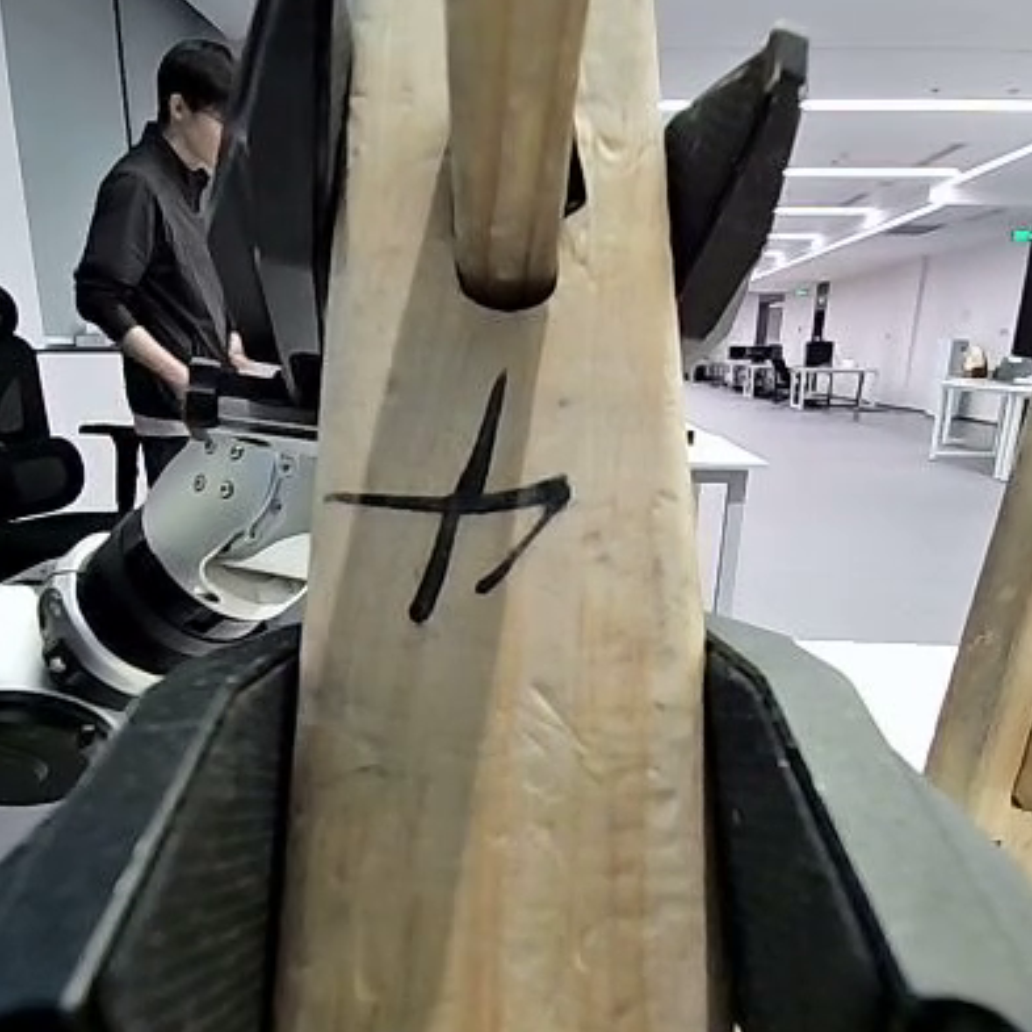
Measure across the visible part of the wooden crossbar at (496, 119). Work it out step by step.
Real span ≈ 1.1 cm
Edge pixels: (450, 119), (573, 119)
Apparent span = 573 − 450 = 123 px
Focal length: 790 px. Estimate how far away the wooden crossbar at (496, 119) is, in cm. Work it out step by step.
Distance = focal length × real span / apparent span = 790 × 1.1 / 123 = 7.1 cm
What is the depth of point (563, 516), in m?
0.082
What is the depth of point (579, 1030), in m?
0.071
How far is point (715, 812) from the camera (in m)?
0.078
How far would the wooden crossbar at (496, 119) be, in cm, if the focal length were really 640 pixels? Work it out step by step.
Distance = focal length × real span / apparent span = 640 × 1.1 / 123 = 5.7 cm
